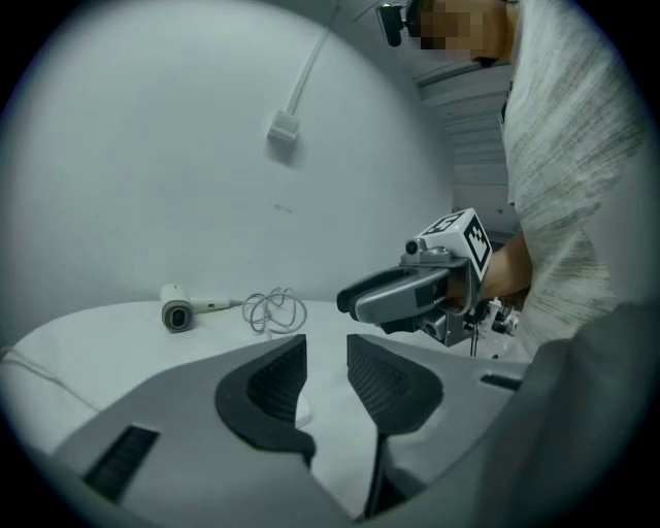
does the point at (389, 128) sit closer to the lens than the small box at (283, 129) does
no
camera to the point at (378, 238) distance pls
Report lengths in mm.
805 mm
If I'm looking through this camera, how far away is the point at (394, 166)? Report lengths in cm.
76.7 cm
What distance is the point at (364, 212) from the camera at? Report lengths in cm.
70.0 cm
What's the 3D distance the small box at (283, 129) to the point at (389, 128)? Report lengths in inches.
26.4 in
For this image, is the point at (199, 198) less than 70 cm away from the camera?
yes
